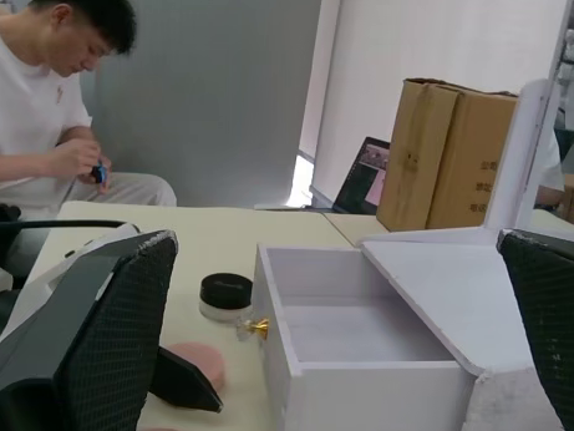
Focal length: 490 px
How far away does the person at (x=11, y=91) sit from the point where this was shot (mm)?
1097 millimeters.
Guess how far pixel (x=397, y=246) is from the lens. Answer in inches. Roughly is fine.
15 inches.
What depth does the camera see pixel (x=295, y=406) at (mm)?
231 millimeters.
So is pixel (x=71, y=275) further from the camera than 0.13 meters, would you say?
No.
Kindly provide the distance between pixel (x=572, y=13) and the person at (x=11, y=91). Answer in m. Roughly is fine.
1.13 meters.
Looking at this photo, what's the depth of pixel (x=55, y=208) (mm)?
1159 millimeters.
